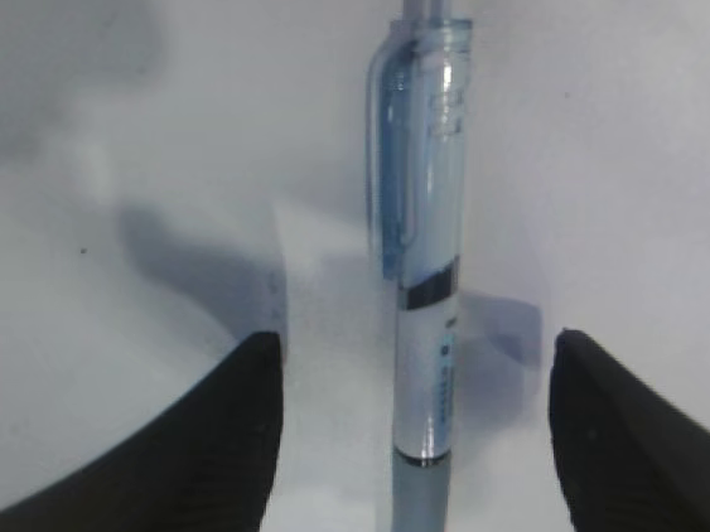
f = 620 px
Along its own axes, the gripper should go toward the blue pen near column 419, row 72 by zero centimetres right and six centimetres up.
